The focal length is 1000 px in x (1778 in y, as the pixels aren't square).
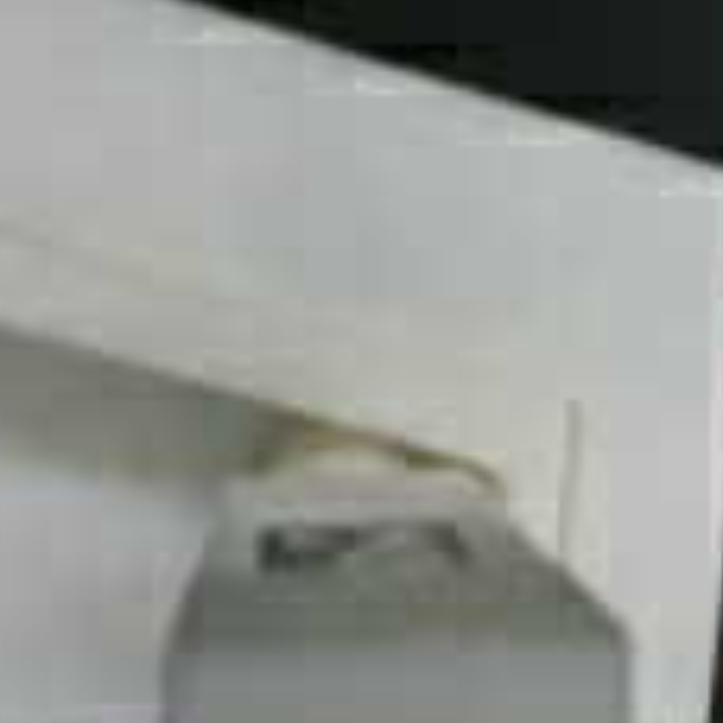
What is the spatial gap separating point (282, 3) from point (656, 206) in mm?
59

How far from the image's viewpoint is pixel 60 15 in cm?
12.2

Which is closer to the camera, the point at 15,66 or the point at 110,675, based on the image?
the point at 15,66

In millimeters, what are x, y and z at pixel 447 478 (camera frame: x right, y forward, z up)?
(11, 126, -8)

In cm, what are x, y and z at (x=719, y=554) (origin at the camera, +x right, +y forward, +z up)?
(4.6, 13.2, -1.4)

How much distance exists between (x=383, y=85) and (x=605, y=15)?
4.8 centimetres

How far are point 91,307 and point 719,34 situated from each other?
9.8 cm

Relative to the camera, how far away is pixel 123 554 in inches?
6.07

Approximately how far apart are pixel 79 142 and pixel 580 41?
3.05 inches

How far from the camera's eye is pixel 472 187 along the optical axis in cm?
12.7

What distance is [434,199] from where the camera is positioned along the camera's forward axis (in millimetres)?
127

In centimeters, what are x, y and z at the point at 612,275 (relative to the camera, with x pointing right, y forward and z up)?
(3.2, 12.9, 0.6)

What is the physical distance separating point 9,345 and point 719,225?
10.2cm

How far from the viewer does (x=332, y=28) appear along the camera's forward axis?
0.154 meters

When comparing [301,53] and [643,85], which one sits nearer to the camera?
[301,53]

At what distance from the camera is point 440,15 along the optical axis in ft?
0.507

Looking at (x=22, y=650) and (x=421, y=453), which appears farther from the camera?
(x=22, y=650)

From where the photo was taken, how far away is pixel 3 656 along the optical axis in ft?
0.506

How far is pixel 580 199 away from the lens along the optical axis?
0.128 meters

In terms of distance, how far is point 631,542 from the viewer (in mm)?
132
